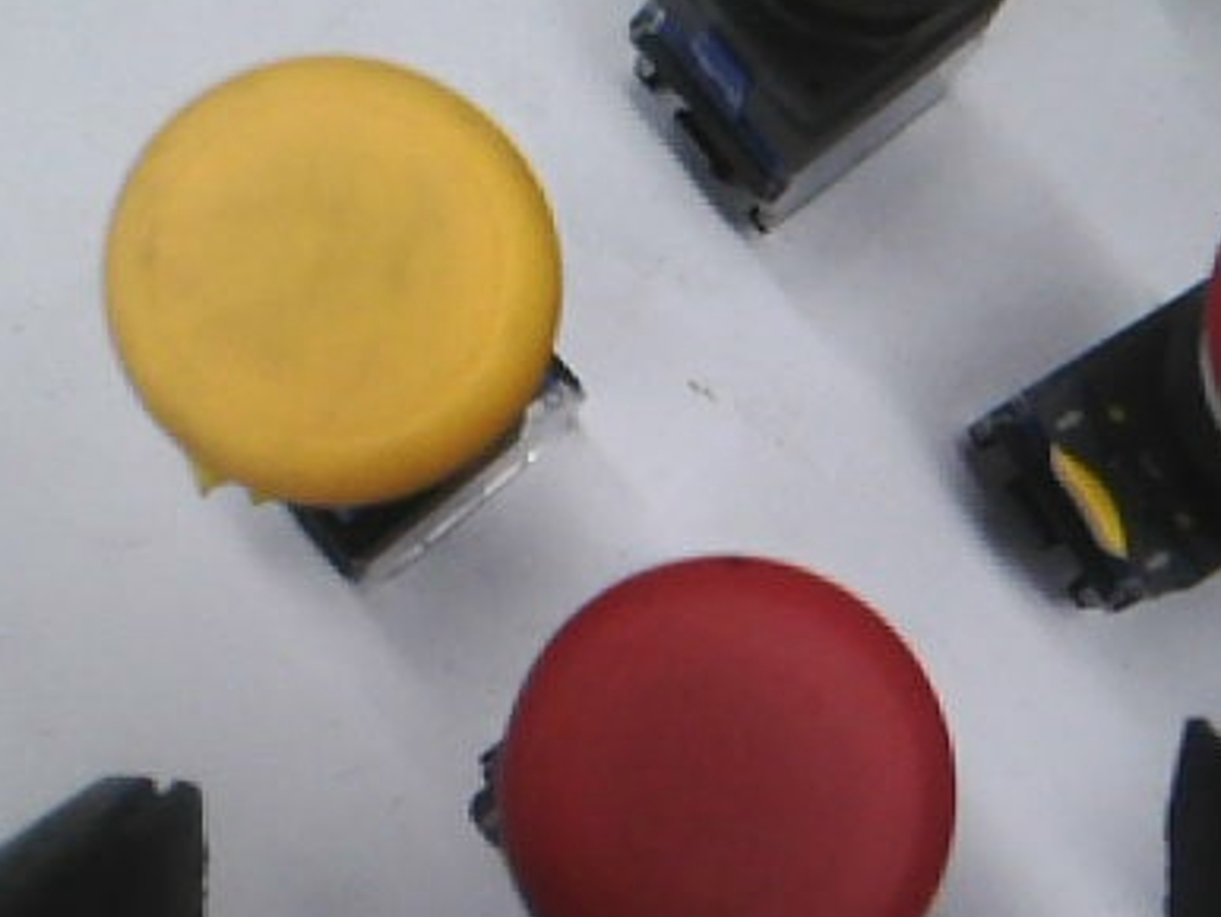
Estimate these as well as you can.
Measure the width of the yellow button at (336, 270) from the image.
~3.7 centimetres
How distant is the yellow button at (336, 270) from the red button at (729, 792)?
~5.4 centimetres
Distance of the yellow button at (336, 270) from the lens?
~12.9 centimetres
